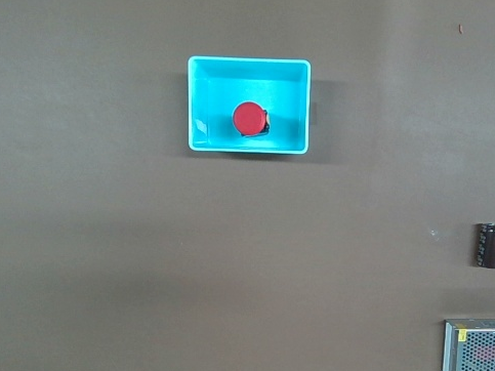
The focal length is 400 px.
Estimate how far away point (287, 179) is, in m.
0.556
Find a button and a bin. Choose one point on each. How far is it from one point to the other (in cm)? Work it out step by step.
Button: pixel (249, 118), depth ~ 46.6 cm
Bin: pixel (199, 102), depth ~ 49.6 cm
Gap across the image ~ 7.2 cm
Depth gap = 49.6 - 46.6 = 3.0 cm
Total distance = sqrt(gap across the image**2 + depth gap**2) = sqrt(7.2**2 + 3.0**2) = 7.8 cm
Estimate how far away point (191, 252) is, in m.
0.573
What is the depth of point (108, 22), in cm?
51.8
